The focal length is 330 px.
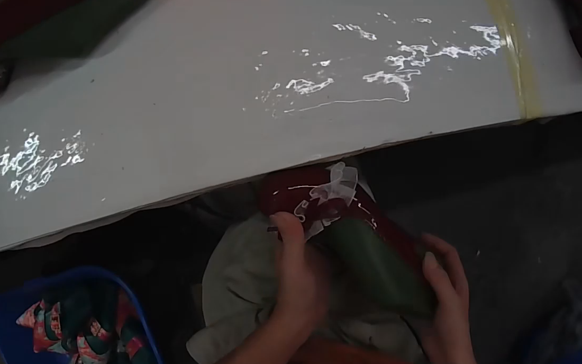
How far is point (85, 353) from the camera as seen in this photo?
0.571m

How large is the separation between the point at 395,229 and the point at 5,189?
17.43 inches

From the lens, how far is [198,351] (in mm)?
396

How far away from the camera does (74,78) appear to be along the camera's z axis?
254 mm

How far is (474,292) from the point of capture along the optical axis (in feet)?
3.463

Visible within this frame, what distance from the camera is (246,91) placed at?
262mm

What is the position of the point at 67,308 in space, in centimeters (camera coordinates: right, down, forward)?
(-52.3, 28.9, 59.0)

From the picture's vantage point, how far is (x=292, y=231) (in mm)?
286

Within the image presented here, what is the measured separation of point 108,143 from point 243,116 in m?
0.126

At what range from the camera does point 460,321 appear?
295 mm

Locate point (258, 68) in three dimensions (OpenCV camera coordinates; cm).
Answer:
(-2.6, -9.6, 26.1)

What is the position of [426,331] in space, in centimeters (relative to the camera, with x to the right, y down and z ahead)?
(15.8, 16.2, 31.8)

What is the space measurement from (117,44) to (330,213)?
9.88 inches

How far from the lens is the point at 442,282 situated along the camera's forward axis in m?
0.305

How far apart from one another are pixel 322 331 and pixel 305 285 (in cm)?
16.0

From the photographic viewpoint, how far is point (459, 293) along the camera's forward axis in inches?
12.16
